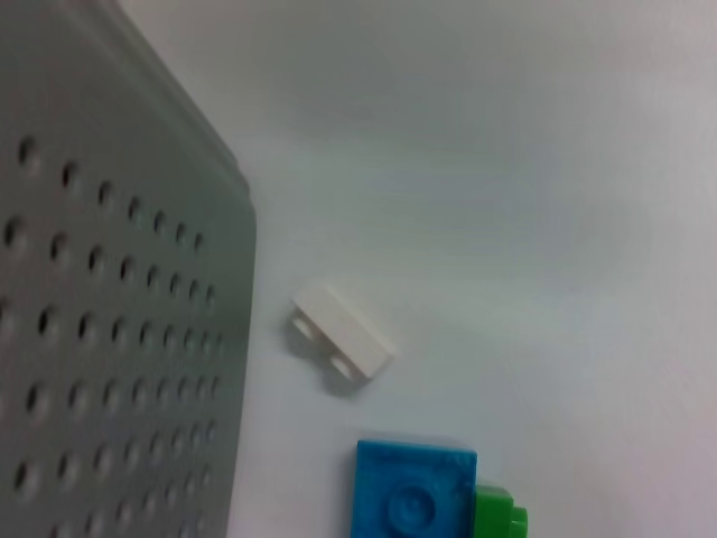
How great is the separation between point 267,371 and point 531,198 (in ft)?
0.30

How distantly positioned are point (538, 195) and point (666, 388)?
2.44 inches

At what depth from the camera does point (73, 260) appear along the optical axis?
98mm

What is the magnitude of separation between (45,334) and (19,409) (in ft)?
0.03

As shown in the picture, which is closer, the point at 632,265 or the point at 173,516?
the point at 173,516

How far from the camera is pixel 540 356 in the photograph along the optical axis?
189 millimetres

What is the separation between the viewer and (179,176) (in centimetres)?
13.5

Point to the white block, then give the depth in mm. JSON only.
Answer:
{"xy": [344, 337], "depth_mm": 183}

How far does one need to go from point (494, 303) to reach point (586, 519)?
0.202 ft

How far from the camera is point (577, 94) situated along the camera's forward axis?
0.642 ft

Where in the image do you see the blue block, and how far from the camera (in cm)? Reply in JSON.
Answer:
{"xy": [413, 500], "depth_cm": 18.2}

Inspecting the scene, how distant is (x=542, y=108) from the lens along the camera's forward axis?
0.20 metres

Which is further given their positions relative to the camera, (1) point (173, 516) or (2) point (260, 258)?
(2) point (260, 258)

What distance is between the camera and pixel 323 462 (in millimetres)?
193

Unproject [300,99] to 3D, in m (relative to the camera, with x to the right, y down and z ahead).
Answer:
(-0.015, -0.053, 0.206)

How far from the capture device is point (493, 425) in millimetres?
188

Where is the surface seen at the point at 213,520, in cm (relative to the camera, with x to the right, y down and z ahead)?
(-3.4, 6.1, 16.9)

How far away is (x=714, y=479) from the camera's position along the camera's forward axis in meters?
0.18
